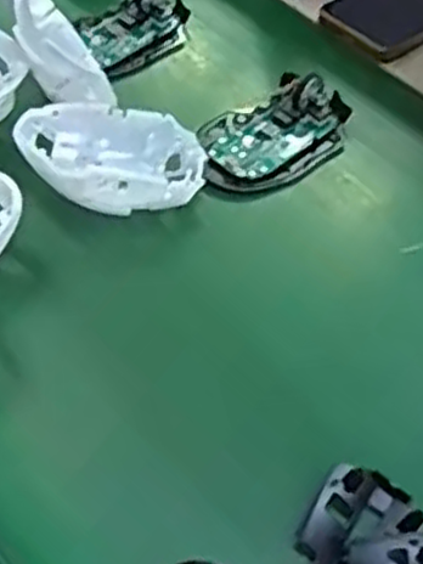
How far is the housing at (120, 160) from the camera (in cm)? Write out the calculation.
Edge pixels: (12, 136), (205, 163)
True span ≈ 12.1 cm
Span in pixels = √((205 − 12)² + (163 − 136)²) = 195 px
Focal length ≈ 870 px
Distance = focal length × true span ÷ span in pixels = 870 × 12.1 ÷ 195 = 54.0 cm
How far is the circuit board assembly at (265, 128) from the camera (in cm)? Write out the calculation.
Edge pixels: (206, 181), (340, 95)
True span ≈ 10.4 cm
Span in pixels = √((340 − 206)² + (181 − 95)²) = 159 px
Distance = focal length × true span ÷ span in pixels = 870 × 10.4 ÷ 159 = 56.9 cm
